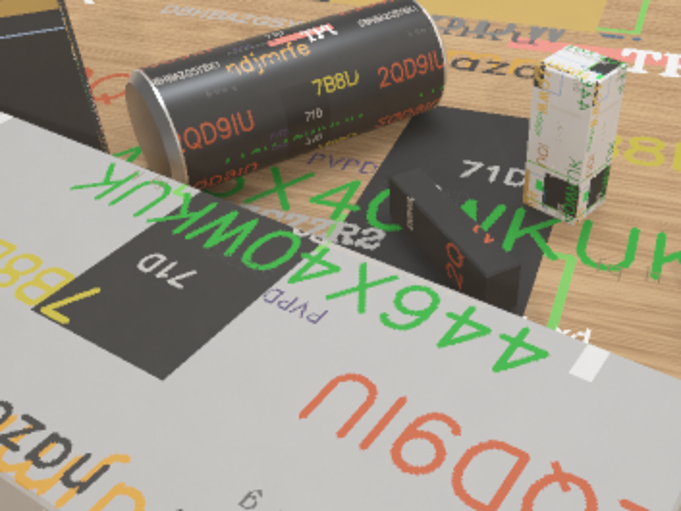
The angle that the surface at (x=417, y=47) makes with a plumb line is 35°.
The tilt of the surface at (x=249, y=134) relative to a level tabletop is 84°.
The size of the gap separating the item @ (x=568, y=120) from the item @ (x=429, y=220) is 0.038 metres.
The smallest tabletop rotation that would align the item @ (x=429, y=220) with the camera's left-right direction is 65°.
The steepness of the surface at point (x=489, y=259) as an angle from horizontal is 1°.
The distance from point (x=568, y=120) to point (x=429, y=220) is 0.063 metres.
